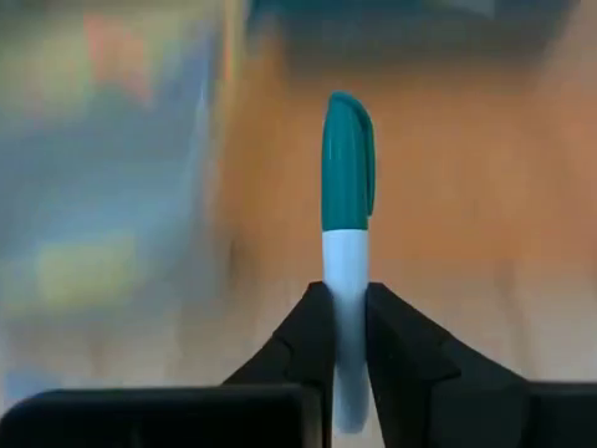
Find out if the surface at x=432, y=274 is farther than 100 millimeters from the camera
(yes/no)
yes
Range to the surface at x=421, y=375, in mm?
about 61 millimeters
Distance of the surface at x=557, y=64 from the lens, in mm?
about 288 millimeters
Camera distance of the surface at x=129, y=249, in mm?
about 264 millimeters
